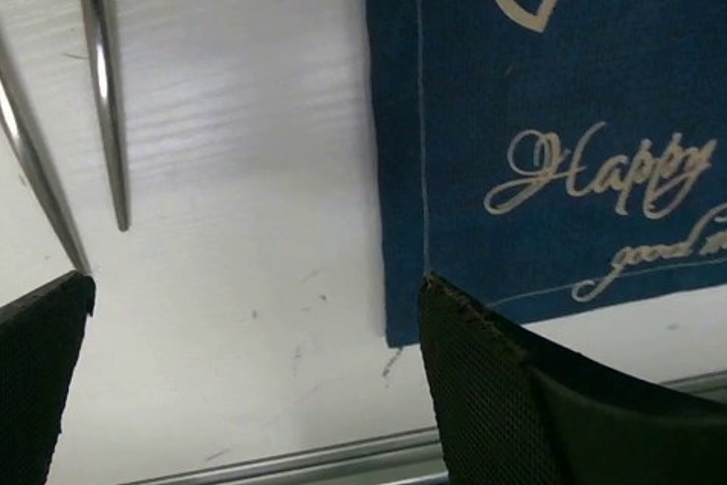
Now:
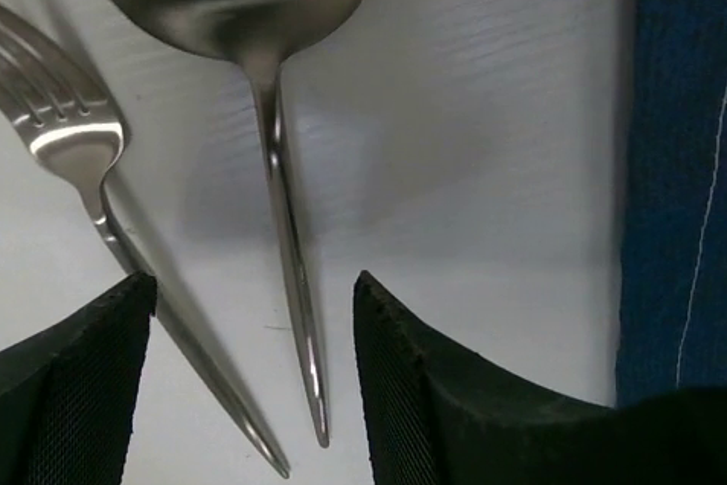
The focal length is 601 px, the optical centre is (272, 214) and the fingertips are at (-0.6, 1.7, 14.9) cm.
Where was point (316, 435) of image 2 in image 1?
[115, 221]
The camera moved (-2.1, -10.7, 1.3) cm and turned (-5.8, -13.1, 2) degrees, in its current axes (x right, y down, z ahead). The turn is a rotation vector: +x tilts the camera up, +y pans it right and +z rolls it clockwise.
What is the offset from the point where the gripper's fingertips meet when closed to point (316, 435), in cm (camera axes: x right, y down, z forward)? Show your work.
Same point in image 1: (115, 221)
Lens distortion: small
With the camera's turn undone = (115, 221) rotated by (5.8, 13.1, -2) degrees = (255, 163)
Disparity in y = 163 - 435 = -272 px
Pixels from centre = 163 - 214 = -51 px
Depth = (focal length * move down - pixels from centre * move ahead) / disparity = (601 * (-10.7) - (-51) * 1.3) / (-272) = (-6430.7 - (-66.3)) / (-272) = -6364.4 / (-272) = 23.4 cm
Right of the camera = (x - centre x) * depth / focal length = (316 - 272) * 23.4 / 601 = 1.7 cm
Down from the camera = (y - centre y) * depth / focal length = (435 - 214) * 23.4 / 601 = 8.6 cm
From the fingertips = (right, down, depth) - fingertips = (1.7, 8.6, 23.4) - (-0.6, 1.7, 14.9) = (2.3, 6.9, 8.5) cm
Between the fingers? no
